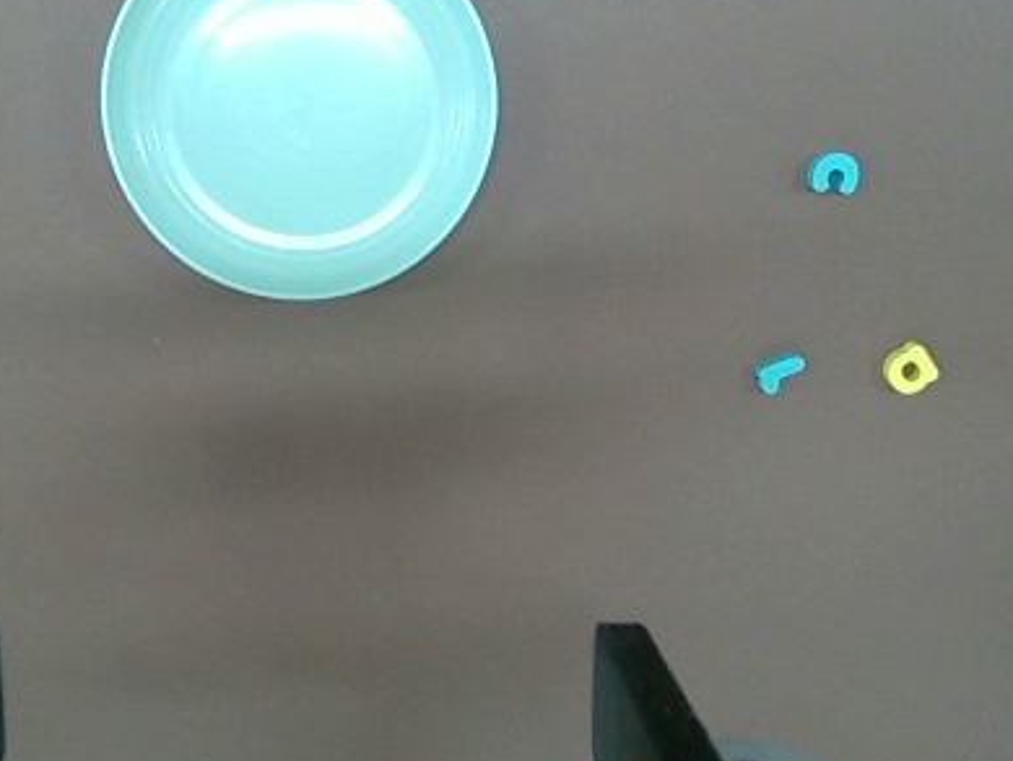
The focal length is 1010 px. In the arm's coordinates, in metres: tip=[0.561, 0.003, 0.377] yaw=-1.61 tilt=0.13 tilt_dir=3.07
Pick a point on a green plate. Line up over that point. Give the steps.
Green plate: at (300, 99)
Going straight down, the gripper lands at: (346, 232)
Offset right in the picture: about -0.023 m
Offset up in the picture: about 0.069 m
Picture right, in the arm's axes = (cos(yaw), sin(yaw)) = (cos(-1.61), sin(-1.61)) = (-0.039, -0.999)
Picture up, in the arm's axes = (-sin(yaw), cos(yaw)) = (0.999, -0.039)
Move = offset right * picture right + offset up * picture up = -0.023 * (-0.039, -0.999) + 0.069 * (0.999, -0.039) = (0.070, 0.020) m
New position = tip + move = (0.561, 0.003) + (0.070, 0.020) = (0.631, 0.023) m
Length of the move = sqrt(0.070^2 + 0.020^2) = 0.073 m
Already lined up (within 0.02 m)? 0.073 >= 0.02, so no
